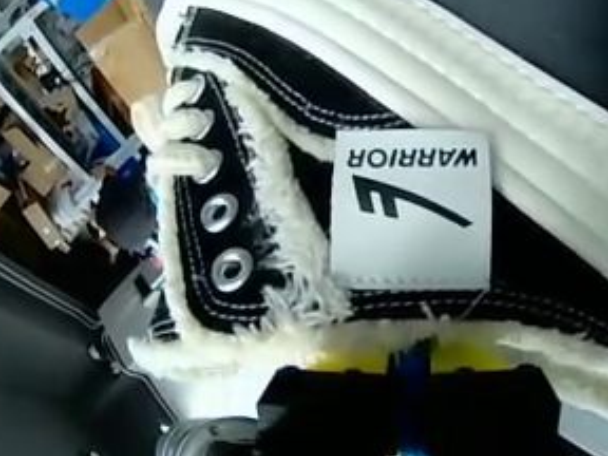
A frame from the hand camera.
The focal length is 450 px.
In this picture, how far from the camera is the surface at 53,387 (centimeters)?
Approximately 327.6cm.
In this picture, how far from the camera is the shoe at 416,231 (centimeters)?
Approximately 9.2cm.
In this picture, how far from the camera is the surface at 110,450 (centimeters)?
Approximately 329.2cm.
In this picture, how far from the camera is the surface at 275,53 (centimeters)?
Approximately 12.2cm.
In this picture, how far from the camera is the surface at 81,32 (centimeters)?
Approximately 85.1cm.
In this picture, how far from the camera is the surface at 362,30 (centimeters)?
Approximately 10.8cm.
